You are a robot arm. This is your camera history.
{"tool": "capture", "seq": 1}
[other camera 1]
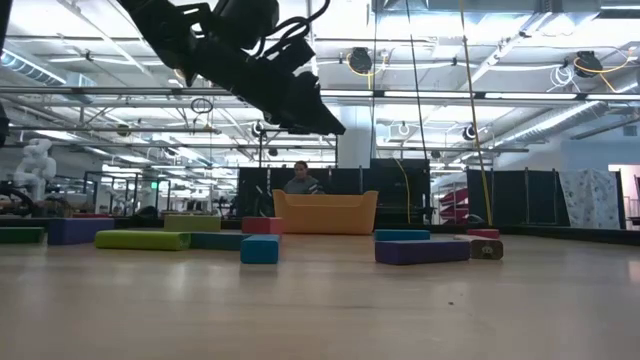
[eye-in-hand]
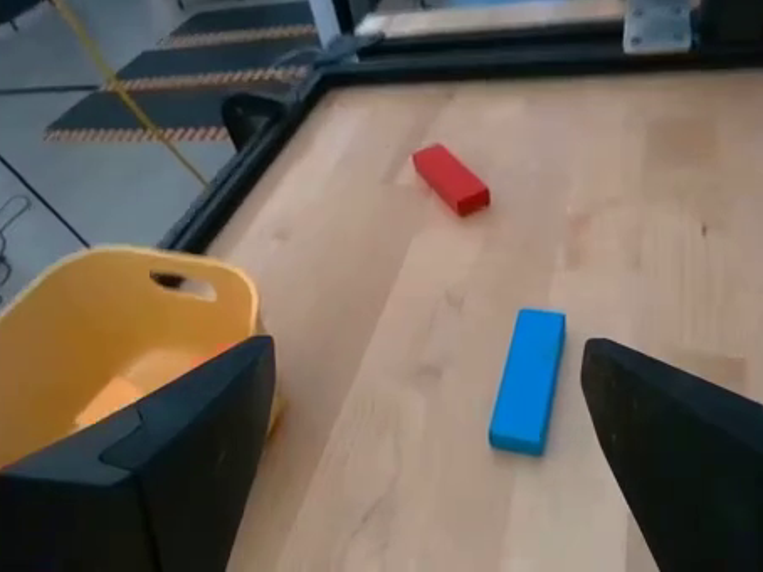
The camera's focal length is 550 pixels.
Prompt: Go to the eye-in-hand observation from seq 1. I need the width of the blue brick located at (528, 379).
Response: approx. 2.5 centimetres

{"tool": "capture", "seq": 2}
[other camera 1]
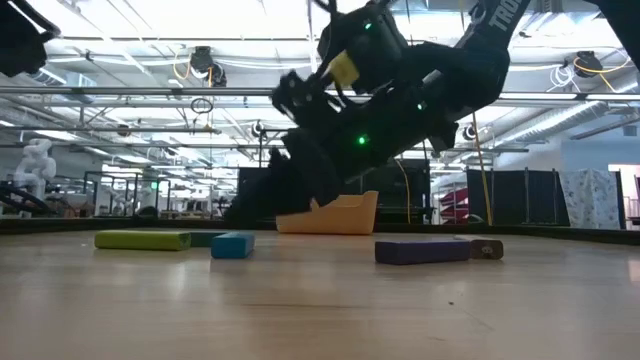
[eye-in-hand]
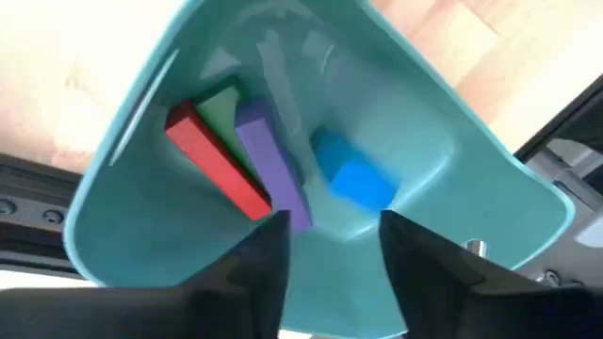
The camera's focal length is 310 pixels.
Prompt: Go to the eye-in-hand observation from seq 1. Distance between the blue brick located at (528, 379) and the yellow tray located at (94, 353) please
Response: approx. 24.7 centimetres

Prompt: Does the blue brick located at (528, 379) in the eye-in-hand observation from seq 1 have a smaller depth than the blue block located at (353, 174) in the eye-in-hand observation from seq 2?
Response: nope

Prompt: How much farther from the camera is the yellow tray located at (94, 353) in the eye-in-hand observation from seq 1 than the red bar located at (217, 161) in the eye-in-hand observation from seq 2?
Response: 16.2 centimetres

